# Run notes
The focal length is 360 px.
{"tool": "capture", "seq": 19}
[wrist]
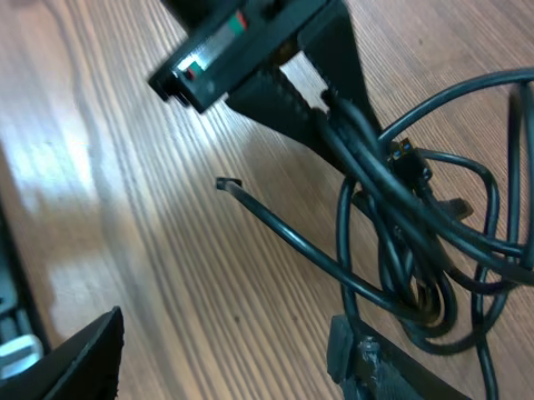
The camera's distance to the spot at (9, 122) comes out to 34.6 cm.
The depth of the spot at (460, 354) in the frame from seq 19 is 29.0 cm.
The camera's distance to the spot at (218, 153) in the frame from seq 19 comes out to 33.0 cm.
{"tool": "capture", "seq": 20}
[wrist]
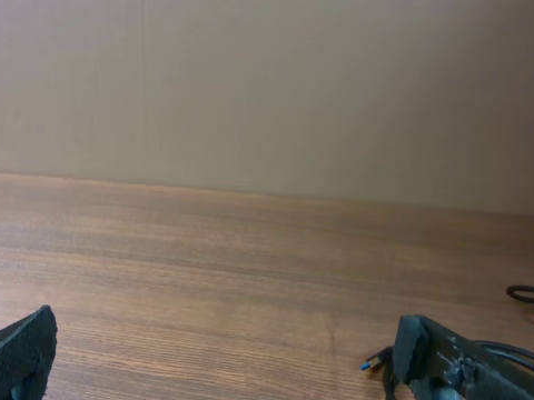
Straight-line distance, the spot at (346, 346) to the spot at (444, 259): 22.3 cm.
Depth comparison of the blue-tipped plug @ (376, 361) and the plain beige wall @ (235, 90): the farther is the plain beige wall.
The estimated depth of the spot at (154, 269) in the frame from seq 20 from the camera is 41.4 cm.
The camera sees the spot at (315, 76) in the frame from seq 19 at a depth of 34.0 cm.
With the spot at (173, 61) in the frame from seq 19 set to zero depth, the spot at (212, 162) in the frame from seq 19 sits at 18.5 cm.
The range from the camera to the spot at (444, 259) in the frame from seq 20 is 48.9 cm.
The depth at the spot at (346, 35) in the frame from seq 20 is 53.7 cm.
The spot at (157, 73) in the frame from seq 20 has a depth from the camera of 56.3 cm.
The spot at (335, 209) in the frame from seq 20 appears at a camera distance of 59.6 cm.
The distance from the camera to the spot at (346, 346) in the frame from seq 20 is 34.0 cm.
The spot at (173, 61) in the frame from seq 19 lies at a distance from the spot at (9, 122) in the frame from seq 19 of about 30.7 cm.
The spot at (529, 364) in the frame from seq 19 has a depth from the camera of 28.8 cm.
